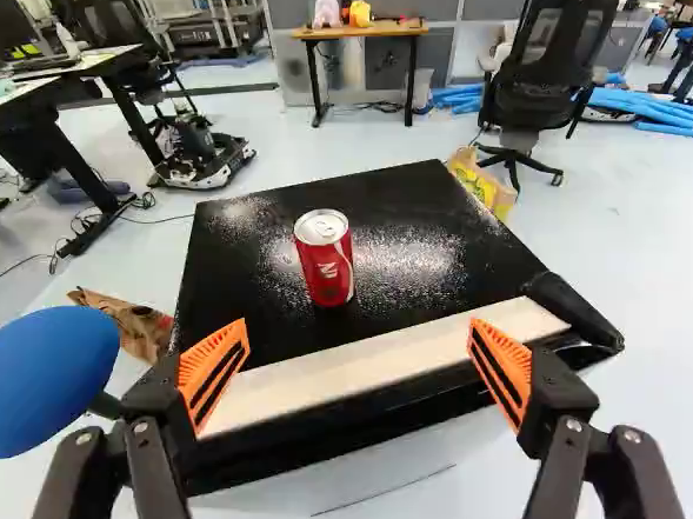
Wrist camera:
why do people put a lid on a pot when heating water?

The lid traps heat, so the water boils faster.

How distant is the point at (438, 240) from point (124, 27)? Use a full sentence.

A string stretched from point (124, 27) to the point at (438, 240) would measure 2.66 m.

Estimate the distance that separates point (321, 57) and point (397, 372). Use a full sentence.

The estimated distance from point (397, 372) to point (321, 57) is 3.10 m.

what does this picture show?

A gripper with orange finger pads facing a red can on a black surface in a cluttered workspace.

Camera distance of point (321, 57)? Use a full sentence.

Along the camera's viewing axis, point (321, 57) is 2.64 m out.

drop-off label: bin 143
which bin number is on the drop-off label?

The label says bin 143.

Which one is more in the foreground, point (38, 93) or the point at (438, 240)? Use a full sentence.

Checking point (38, 93) against the point at (438, 240), the one with less depth is the point at (438, 240).

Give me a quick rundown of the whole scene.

A red drink can stands on a glossy black surface with a pale strip along its near edge, and two orange-padded gripper fingers reach in from the bottom. A rounded blue object sticks in from the left. Behind is a workspace with a pale floor, desks, black office chairs and blue foam-like tubes.

